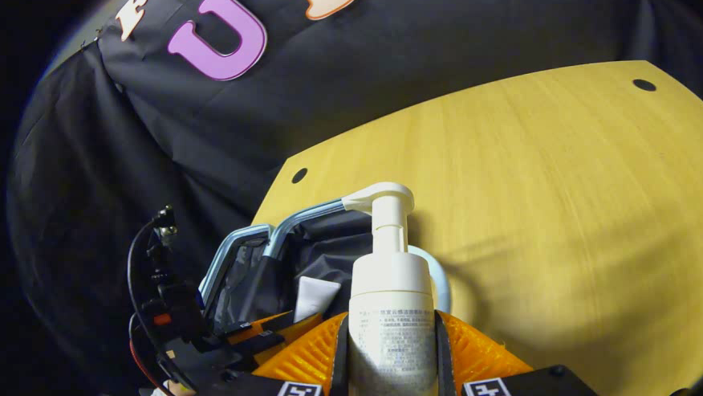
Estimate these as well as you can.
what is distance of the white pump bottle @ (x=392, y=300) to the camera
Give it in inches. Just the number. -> 5
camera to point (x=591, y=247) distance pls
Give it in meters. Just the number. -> 0.16
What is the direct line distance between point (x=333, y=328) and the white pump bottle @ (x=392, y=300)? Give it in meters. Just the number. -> 0.04
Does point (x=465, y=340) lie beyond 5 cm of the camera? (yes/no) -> yes
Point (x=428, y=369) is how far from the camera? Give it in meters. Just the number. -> 0.09
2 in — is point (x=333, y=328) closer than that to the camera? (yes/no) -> no
